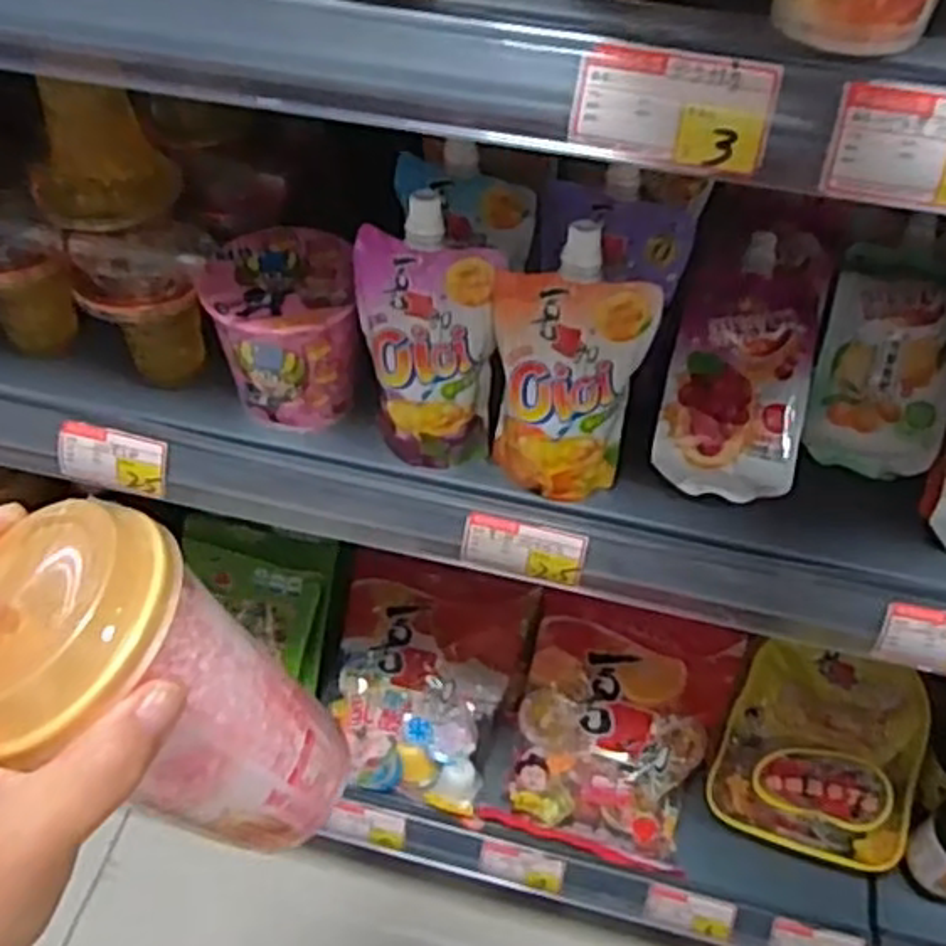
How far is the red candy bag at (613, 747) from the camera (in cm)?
83.9
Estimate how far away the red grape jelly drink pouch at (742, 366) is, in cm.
58.8
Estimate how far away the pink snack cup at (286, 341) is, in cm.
60.4
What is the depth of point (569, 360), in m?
0.516
